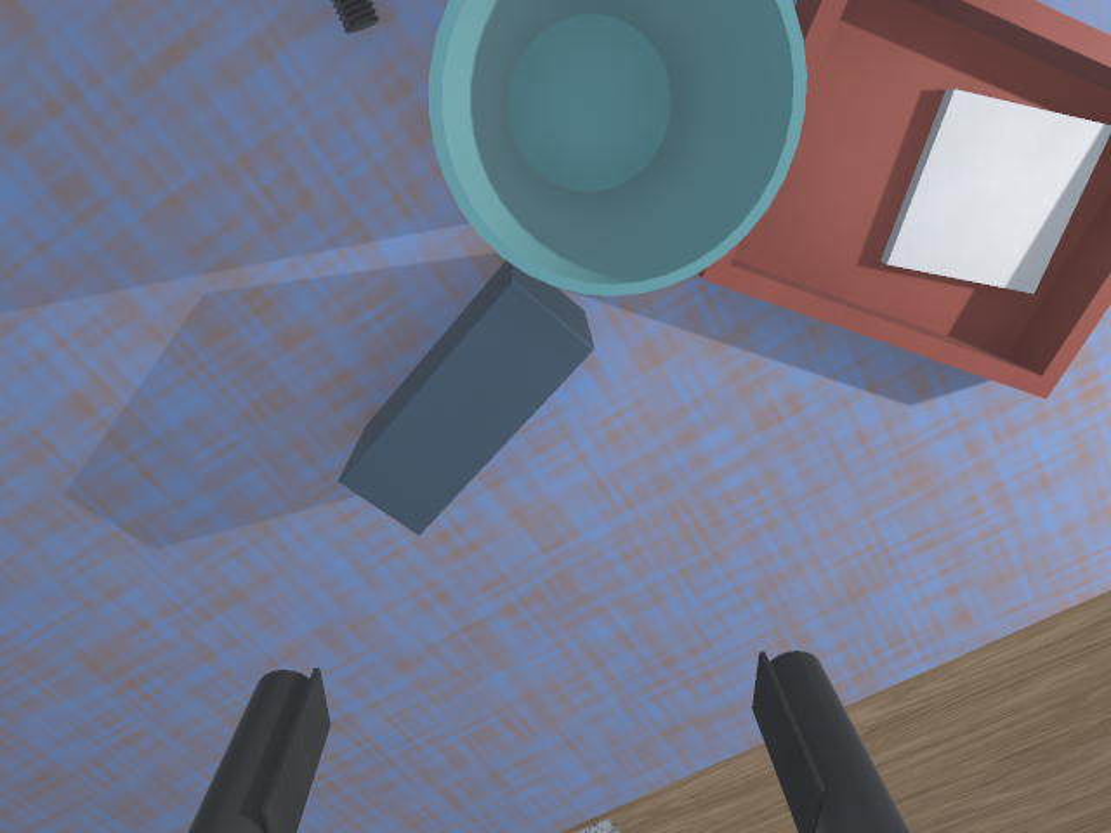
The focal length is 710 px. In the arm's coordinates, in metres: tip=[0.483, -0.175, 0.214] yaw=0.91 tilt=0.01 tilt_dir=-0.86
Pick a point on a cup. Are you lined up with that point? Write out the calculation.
Cup: pixel (615, 131)
Where the gripper would land: (535, 384)
Offset right in the image ≈ 0.029 m
Offset up in the image ≈ 0.093 m
Image right, in the arm's axes = (cos(yaw), sin(yaw)) = (cos(0.91), sin(0.91)) = (0.614, 0.790)
Image up, in the arm's axes = (-sin(yaw), cos(yaw)) = (-0.790, 0.614)
Move = offset right · image right + offset up · image up = 0.029 · (0.614, 0.790) + 0.093 · (-0.790, 0.614) = (-0.056, 0.080) m
Target = tip + move = (0.483, -0.175) + (-0.056, 0.080) = (0.427, -0.095) m
Distance to move = √((-0.056)² + 0.080²) = 0.098 m
Lined up (within 0.02 m)? 0.098 ≥ 0.02, so no
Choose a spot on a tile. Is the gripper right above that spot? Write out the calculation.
Tile: pixel (993, 191)
Where the gripper would land: (535, 384)
Offset right in the image ≈ 0.162 m
Offset up in the image ≈ 0.072 m
Image right, in the arm's axes = (cos(yaw), sin(yaw)) = (cos(0.91), sin(0.91)) = (0.614, 0.790)
Image up, in the arm's axes = (-sin(yaw), cos(yaw)) = (-0.790, 0.614)
Move = offset right · image right + offset up · image up = 0.162 · (0.614, 0.790) + 0.072 · (-0.790, 0.614) = (0.043, 0.172) m
Target = tip + move = (0.483, -0.175) + (0.043, 0.172) = (0.526, -0.003) m
Distance to move = √(0.043² + 0.172²) = 0.177 m
Lined up (within 0.02 m)? 0.177 ≥ 0.02, so no
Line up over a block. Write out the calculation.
Block: pixel (467, 396)
Where the gripper would land: (535, 384)
Offset right in the image ≈ -0.022 m
Offset up in the image ≈ 0.014 m
Image right, in the arm's axes = (cos(yaw), sin(yaw)) = (cos(0.91), sin(0.91)) = (0.614, 0.790)
Image up, in the arm's axes = (-sin(yaw), cos(yaw)) = (-0.790, 0.614)
Move = offset right · image right + offset up · image up = -0.022 · (0.614, 0.790) + 0.014 · (-0.790, 0.614) = (-0.025, -0.009) m
Target = tip + move = (0.483, -0.175) + (-0.025, -0.009) = (0.458, -0.184) m
Distance to move = √((-0.025)² + (-0.009)²) = 0.027 m
Already lined up (within 0.02 m)? 0.027 ≥ 0.02, so no
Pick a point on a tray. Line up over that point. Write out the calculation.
Tray: pixel (879, 158)
Where the gripper would land: (535, 384)
Offset right in the image ≈ 0.122 m
Offset up in the image ≈ 0.083 m
Image right, in the arm's axes = (cos(yaw), sin(yaw)) = (cos(0.91), sin(0.91)) = (0.614, 0.790)
Image up, in the arm's axes = (-sin(yaw), cos(yaw)) = (-0.790, 0.614)
Move = offset right · image right + offset up · image up = 0.122 · (0.614, 0.790) + 0.083 · (-0.790, 0.614) = (0.009, 0.147) m
Target = tip + move = (0.483, -0.175) + (0.009, 0.147) = (0.492, -0.028) m
Distance to move = √(0.009² + 0.147²) = 0.147 m
Already lined up (within 0.02 m)? 0.147 ≥ 0.02, so no
